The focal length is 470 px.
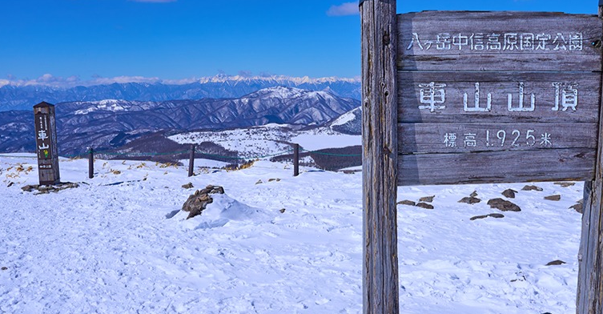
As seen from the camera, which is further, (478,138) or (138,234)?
(138,234)

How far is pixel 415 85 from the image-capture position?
3563mm

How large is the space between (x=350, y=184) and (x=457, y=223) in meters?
5.09

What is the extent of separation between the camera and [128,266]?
7.57m

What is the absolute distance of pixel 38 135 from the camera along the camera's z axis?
1592cm

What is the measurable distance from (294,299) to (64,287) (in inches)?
128

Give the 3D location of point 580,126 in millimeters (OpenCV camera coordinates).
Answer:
(2340, -259, 3807)

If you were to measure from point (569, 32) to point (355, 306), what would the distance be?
151 inches

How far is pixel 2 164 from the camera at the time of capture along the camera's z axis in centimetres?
2482

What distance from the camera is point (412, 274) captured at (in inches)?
263

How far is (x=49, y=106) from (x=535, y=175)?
1581cm

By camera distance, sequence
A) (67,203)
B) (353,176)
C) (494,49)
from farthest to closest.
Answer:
(353,176) → (67,203) → (494,49)

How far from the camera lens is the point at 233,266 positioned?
7.47 m

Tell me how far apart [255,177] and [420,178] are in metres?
13.4

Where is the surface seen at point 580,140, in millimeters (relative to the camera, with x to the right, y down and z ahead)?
(2350, -138, 3824)

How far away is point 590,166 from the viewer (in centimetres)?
387

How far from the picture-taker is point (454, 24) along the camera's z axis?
140 inches

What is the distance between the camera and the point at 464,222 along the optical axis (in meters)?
9.37

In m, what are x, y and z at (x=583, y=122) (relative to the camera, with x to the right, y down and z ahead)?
(2.37, -0.29, 3.81)

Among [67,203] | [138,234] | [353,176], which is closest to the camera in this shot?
[138,234]

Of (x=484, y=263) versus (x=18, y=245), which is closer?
(x=484, y=263)

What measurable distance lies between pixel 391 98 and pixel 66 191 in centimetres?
1417
